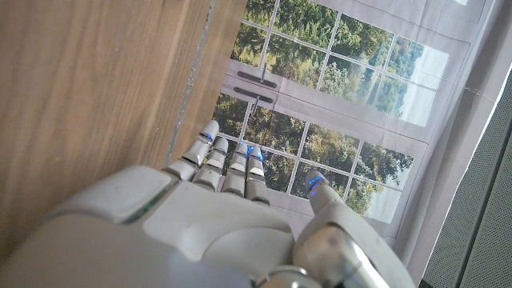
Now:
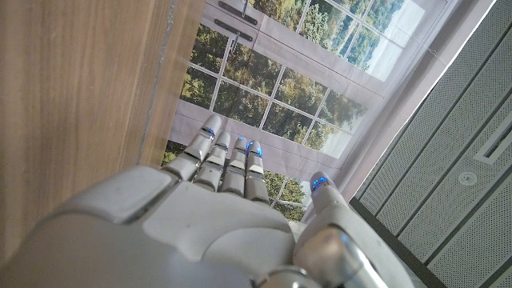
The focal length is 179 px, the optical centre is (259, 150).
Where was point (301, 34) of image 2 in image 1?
[321, 90]
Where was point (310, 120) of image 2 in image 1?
[346, 178]
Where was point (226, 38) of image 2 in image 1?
[246, 102]
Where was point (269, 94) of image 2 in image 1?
[294, 153]
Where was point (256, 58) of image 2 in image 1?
[277, 118]
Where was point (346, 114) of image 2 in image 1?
[387, 166]
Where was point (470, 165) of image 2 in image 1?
out of view
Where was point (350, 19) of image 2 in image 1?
[371, 71]
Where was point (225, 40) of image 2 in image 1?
[244, 104]
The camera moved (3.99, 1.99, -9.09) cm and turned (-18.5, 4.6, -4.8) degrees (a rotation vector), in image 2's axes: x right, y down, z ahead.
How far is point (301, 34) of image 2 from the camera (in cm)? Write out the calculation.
Same point in image 1: (321, 90)
Lens distortion: small, but non-square pixels can throw off triangulation
Estimated depth ≈ 59.3 cm
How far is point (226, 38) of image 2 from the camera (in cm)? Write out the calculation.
Same point in image 1: (246, 102)
Lens distortion: small, but non-square pixels can throw off triangulation
Estimated depth ≈ 56.8 cm
